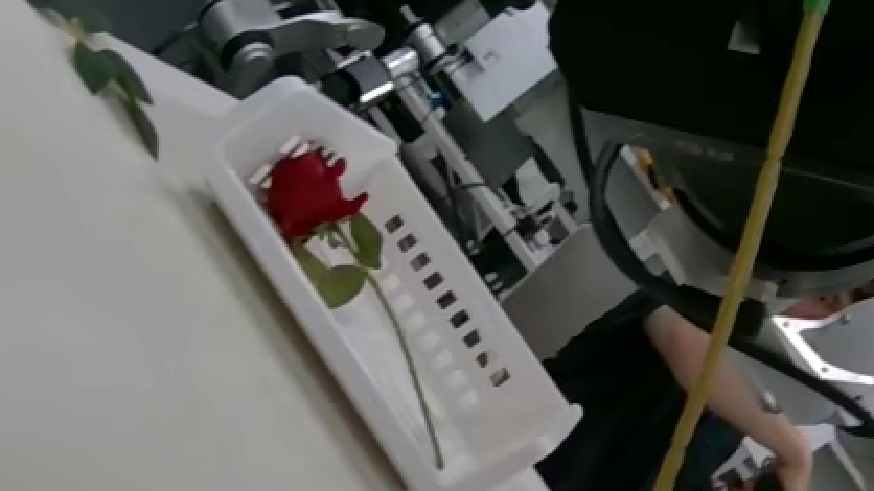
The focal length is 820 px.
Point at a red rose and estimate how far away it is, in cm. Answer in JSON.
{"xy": [297, 195], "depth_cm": 71.7}
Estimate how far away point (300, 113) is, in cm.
69.5
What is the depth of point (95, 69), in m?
0.62
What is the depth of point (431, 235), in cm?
87.6
